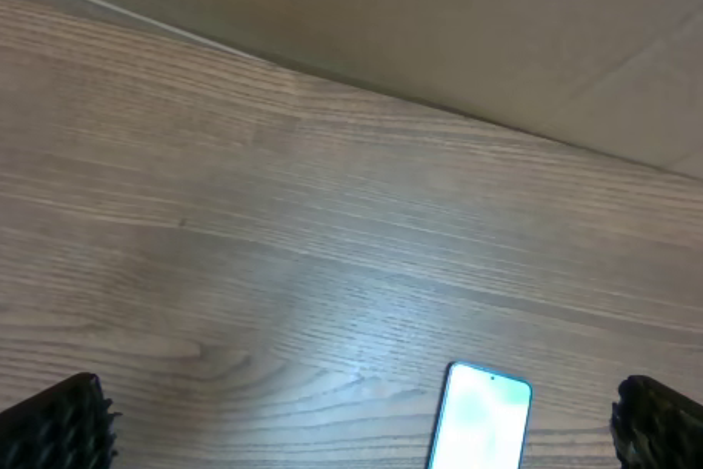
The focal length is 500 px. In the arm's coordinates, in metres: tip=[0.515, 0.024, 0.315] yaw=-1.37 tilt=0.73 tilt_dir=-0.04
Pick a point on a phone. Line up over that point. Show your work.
Phone: at (479, 439)
Where the gripper would land: (264, 364)
Gap right in the picture: about 0.175 m
Gap up in the picture: about -0.058 m
Picture right, in the arm's axes = (cos(yaw), sin(yaw)) = (cos(-1.37), sin(-1.37)) = (0.199, -0.980)
Picture up, in the arm's axes = (-sin(yaw), cos(yaw)) = (0.980, 0.199)
Move = gap right * picture right + gap up * picture up = 0.175 * (0.199, -0.980) + (-0.058) * (0.980, 0.199) = (-0.022, -0.183) m
New position = tip + move = (0.515, 0.024) + (-0.022, -0.183) = (0.493, -0.159) m
Length of the move = sqrt((-0.022)^2 + (-0.183)^2) = 0.184 m
Already lined up (within 0.02 m)? 0.184 >= 0.02, so no
